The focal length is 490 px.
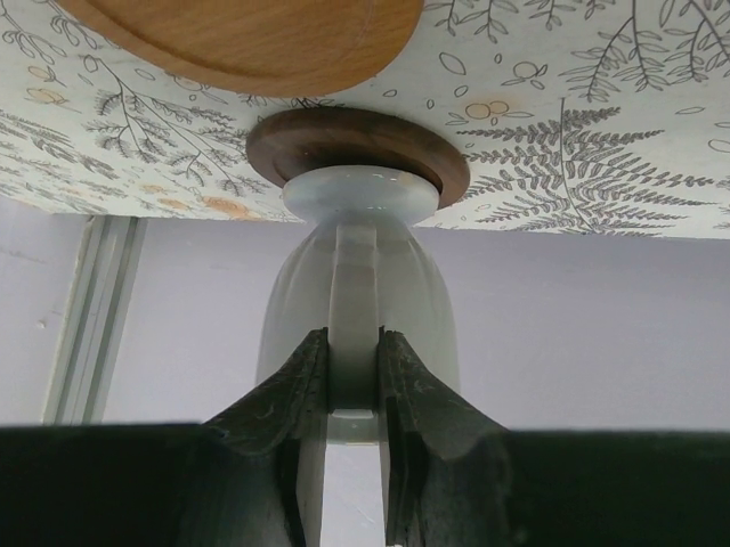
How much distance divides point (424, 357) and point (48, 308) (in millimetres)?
360

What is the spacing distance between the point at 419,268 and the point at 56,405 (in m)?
0.362

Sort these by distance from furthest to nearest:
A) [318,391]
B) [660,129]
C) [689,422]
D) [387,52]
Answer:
[689,422]
[660,129]
[387,52]
[318,391]

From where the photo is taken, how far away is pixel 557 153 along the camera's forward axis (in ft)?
0.559

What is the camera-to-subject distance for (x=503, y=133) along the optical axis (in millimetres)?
163

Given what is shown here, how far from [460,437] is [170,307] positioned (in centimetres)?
36.7

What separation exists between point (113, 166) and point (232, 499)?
0.256m

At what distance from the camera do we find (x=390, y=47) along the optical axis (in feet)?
0.382

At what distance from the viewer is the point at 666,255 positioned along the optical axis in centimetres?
27.4

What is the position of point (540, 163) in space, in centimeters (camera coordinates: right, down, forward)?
(6.4, -4.0, 17.9)

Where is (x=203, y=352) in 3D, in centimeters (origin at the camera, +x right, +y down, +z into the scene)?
(-12.3, 6.0, 37.3)

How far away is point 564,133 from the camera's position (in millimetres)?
156

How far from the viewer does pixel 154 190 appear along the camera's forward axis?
28.7 cm

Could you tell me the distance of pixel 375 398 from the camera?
0.407 feet

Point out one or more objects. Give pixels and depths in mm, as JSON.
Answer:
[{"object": "dark coaster", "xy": [419, 148], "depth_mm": 168}, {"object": "pale blue cup", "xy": [407, 308], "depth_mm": 157}]

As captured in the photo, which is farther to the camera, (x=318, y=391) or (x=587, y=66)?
(x=587, y=66)

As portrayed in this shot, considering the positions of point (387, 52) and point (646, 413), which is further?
point (646, 413)

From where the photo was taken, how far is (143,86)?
0.548 ft
